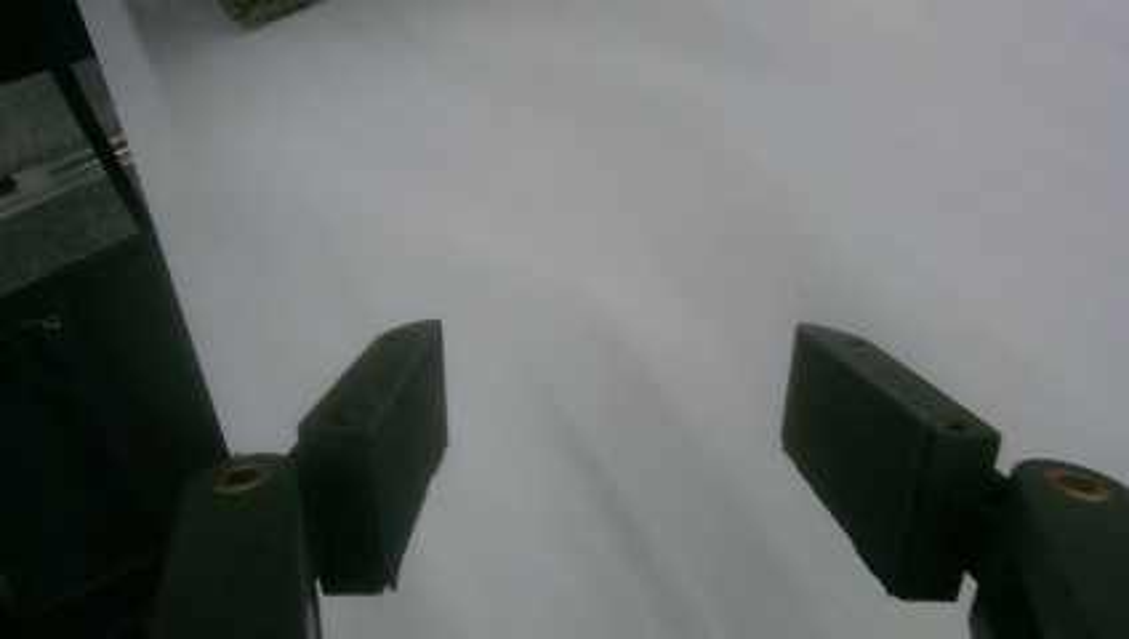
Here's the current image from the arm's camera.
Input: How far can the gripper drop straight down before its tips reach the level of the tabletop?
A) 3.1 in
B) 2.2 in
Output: A
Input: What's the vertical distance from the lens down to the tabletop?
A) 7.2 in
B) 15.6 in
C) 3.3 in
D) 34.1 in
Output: A
